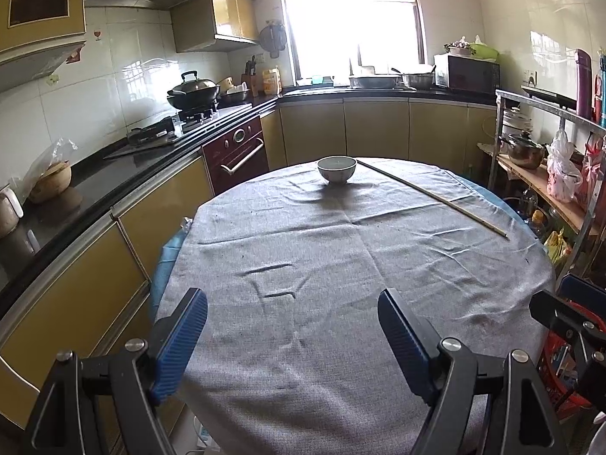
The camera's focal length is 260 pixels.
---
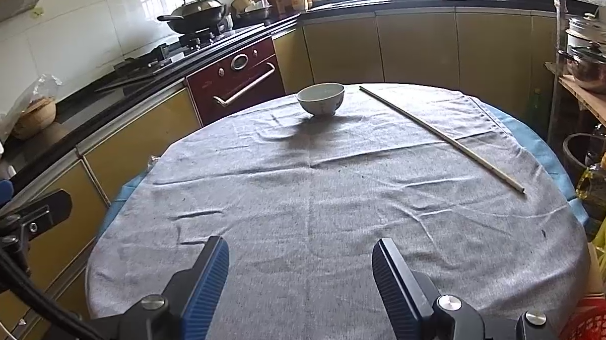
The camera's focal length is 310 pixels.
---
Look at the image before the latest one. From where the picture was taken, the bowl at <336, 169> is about 754 millimeters away.
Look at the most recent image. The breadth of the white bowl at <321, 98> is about 105 millimeters.
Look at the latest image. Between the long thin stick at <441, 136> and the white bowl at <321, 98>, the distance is 313 millimeters.
